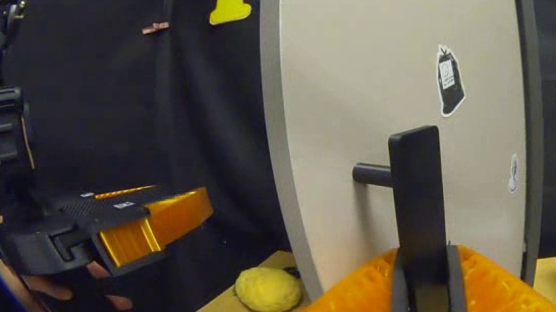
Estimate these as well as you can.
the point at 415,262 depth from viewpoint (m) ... 0.120
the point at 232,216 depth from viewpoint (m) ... 1.097
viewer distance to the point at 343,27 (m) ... 0.136
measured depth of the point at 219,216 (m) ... 1.103
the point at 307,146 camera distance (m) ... 0.134
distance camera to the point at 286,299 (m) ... 0.623
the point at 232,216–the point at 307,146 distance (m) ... 1.008
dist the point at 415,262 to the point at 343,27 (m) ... 0.121
